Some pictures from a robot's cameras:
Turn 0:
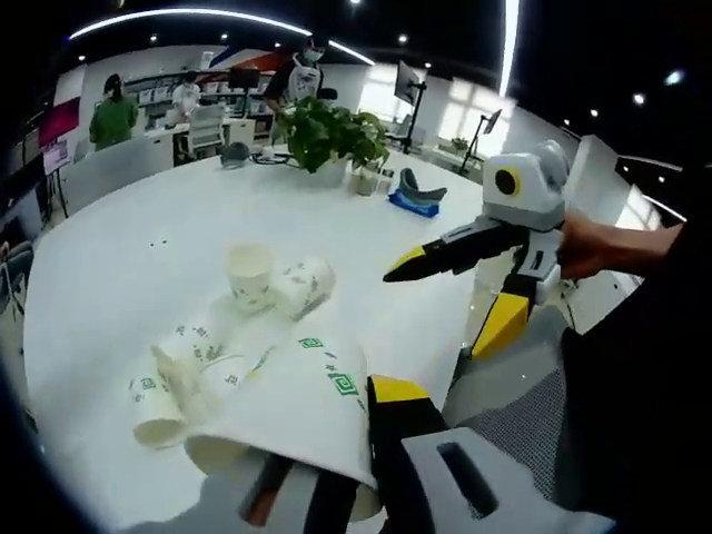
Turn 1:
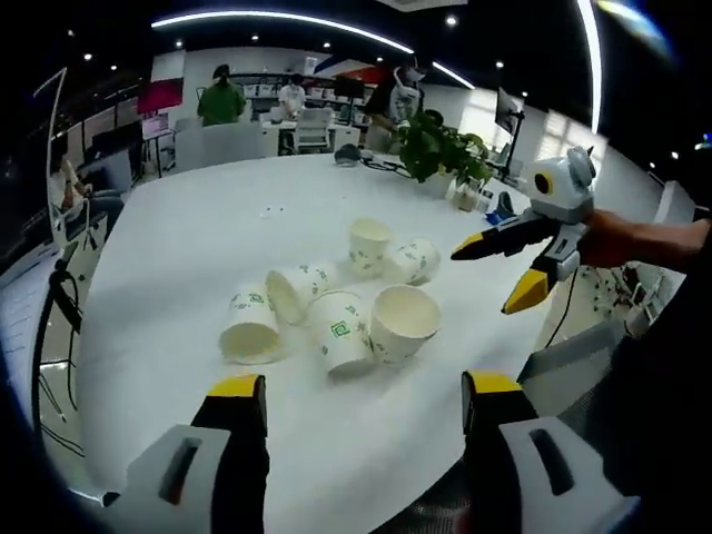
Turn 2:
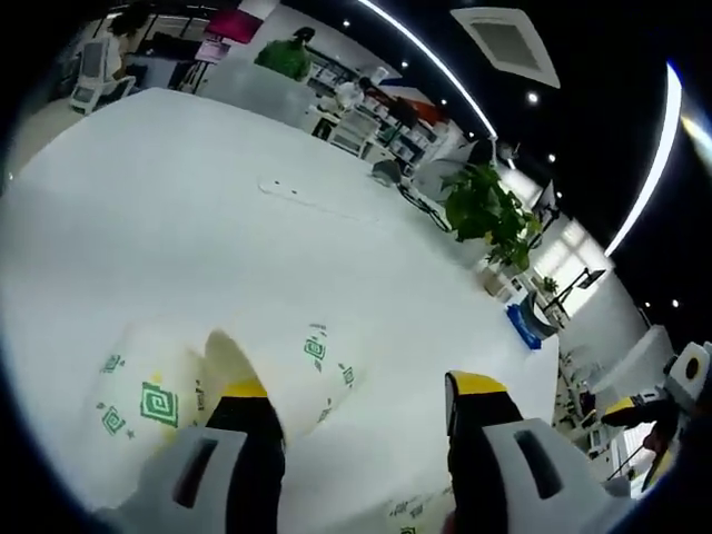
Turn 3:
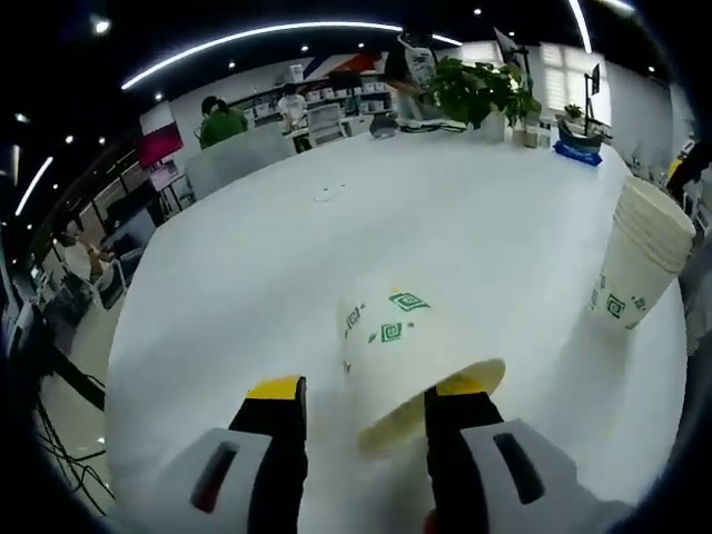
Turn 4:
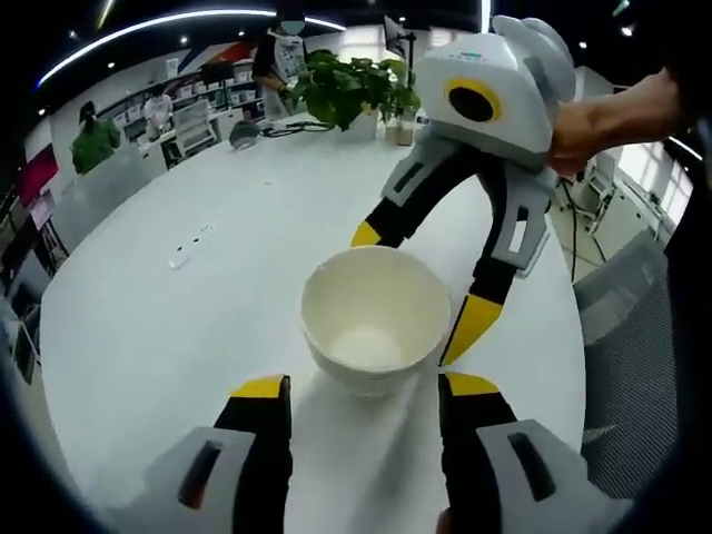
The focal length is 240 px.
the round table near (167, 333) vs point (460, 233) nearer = round table near (167, 333)
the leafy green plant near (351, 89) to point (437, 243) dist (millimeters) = 470
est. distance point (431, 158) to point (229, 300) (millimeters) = 253
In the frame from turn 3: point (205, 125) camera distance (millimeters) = 1417
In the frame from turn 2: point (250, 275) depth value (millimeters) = 203
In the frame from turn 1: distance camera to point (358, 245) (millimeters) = 367
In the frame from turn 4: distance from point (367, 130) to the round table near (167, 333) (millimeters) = 723
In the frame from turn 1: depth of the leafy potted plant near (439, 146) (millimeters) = 690
